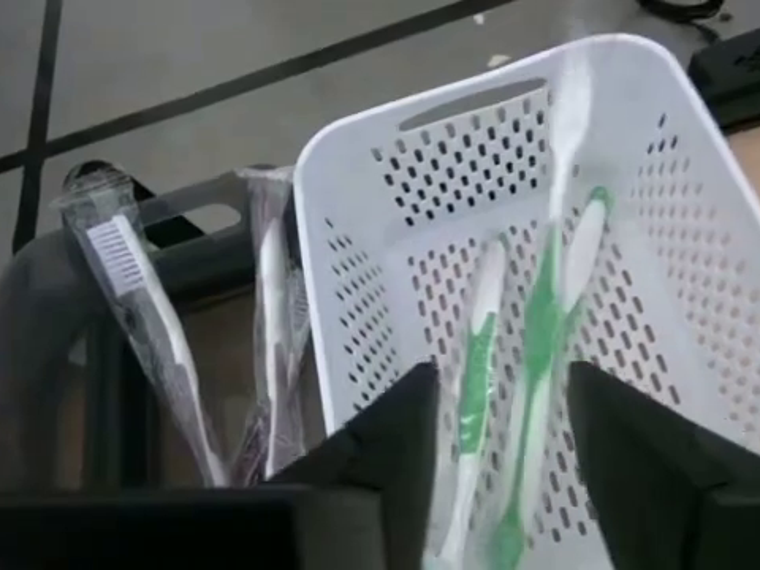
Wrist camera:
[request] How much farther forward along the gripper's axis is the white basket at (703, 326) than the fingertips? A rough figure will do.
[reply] 4 inches
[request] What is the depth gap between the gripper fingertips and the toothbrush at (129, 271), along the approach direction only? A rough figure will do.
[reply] 4 inches
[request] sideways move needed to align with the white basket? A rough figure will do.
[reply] 4 inches right
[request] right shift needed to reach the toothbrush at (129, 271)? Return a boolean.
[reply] False
